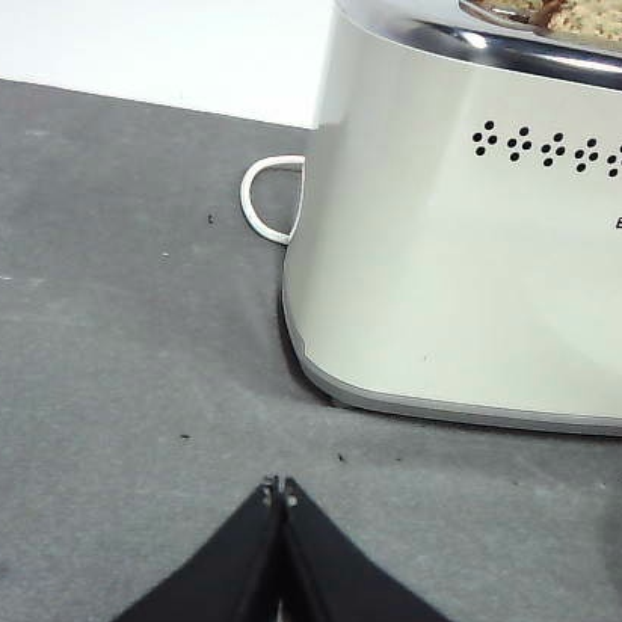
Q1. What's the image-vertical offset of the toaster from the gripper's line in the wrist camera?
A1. 0.7 inches up

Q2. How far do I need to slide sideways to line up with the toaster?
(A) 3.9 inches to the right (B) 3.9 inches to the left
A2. A

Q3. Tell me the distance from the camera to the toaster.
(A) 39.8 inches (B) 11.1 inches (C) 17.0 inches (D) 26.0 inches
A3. B

